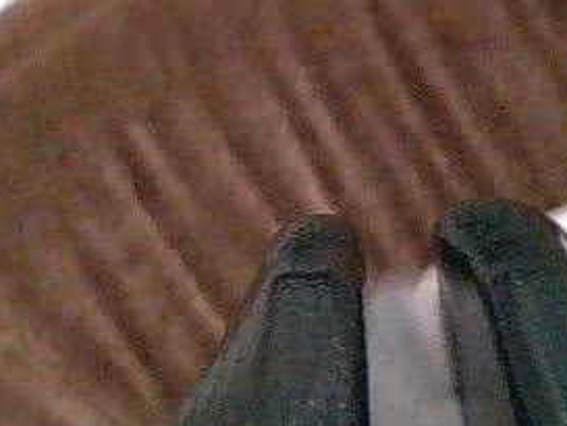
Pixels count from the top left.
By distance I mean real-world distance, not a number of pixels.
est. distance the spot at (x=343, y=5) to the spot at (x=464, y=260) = 445 millimetres
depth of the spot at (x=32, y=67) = 520 millimetres
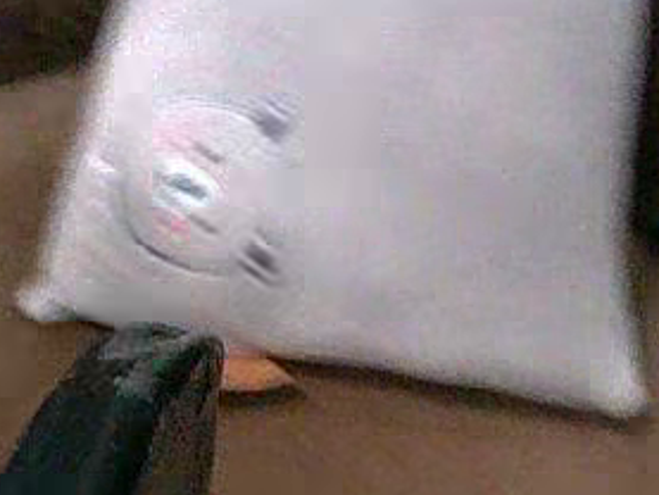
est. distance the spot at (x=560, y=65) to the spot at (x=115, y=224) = 203 millimetres
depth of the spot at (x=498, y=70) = 387 millimetres
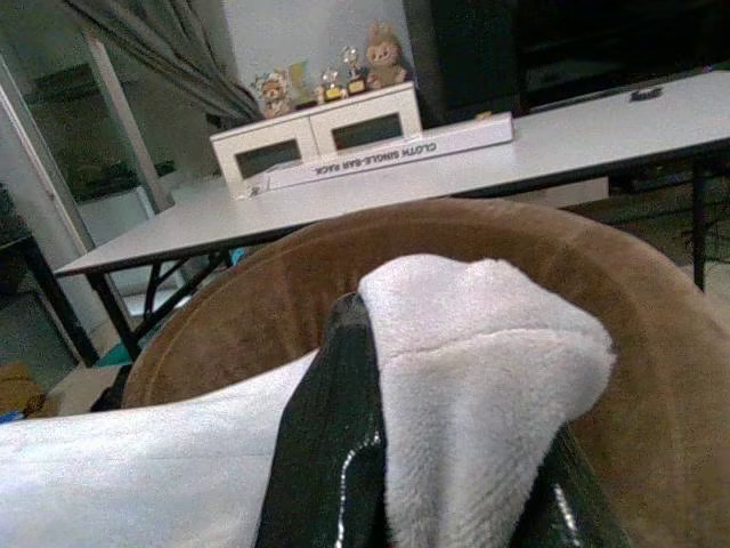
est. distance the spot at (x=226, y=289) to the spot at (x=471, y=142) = 667 millimetres
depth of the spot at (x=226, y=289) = 800 millimetres
